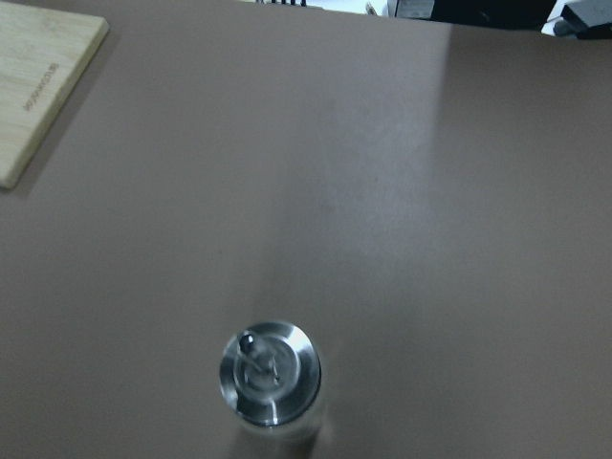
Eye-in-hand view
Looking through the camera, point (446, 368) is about 37.7cm away.
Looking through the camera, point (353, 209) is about 44.3cm away.
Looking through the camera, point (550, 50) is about 52.2cm away.
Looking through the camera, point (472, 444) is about 35.2cm away.
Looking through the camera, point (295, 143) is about 47.8cm away.
